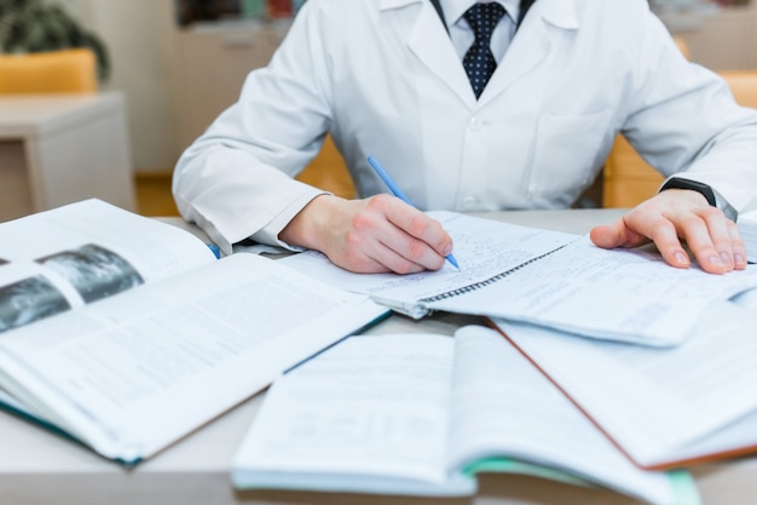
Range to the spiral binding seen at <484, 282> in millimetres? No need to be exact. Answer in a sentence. I'd estimate 880mm.
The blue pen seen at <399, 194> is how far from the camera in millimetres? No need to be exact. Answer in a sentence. The depth is 951mm.
